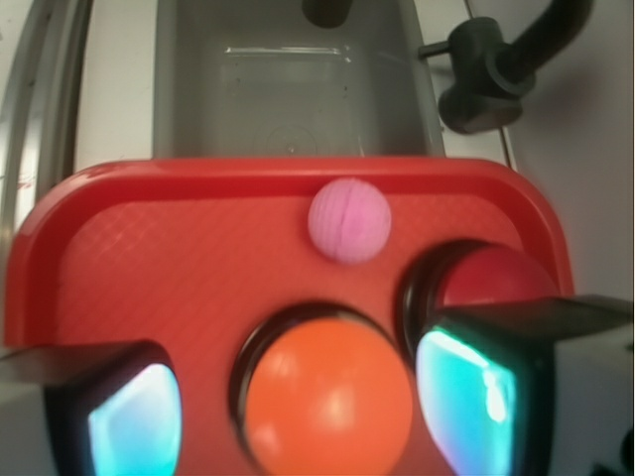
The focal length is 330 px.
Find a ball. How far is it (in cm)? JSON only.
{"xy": [348, 219], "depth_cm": 14.3}
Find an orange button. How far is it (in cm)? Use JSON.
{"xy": [327, 397], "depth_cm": 12.9}
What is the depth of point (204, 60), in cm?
23.9
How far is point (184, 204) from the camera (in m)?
0.169
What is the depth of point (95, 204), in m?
0.159
